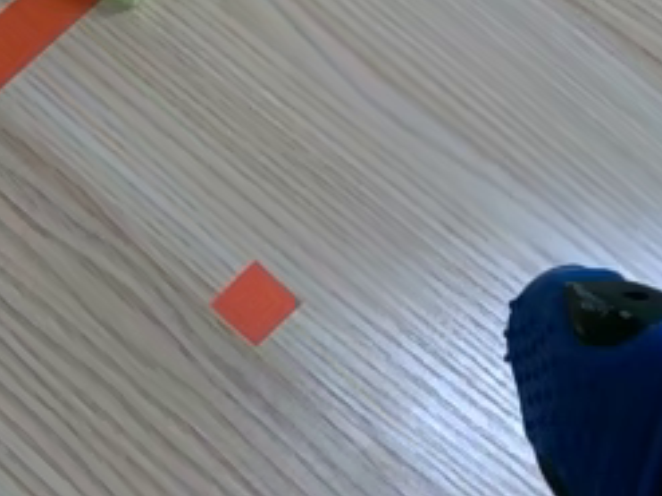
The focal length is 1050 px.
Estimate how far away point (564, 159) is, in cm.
34.0
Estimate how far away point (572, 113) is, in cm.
34.6
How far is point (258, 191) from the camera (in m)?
0.327
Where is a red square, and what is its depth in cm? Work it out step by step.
Pixel: (255, 301)
Opposite edges: (229, 329), (277, 281)
Size in pixels = √((277 − 229)² + (329 − 281)²) = 68 px
True size ≈ 2.0 cm
Depth = focal length × true size ÷ size in pixels = 1050 × 2.0 ÷ 68 = 30.9 cm
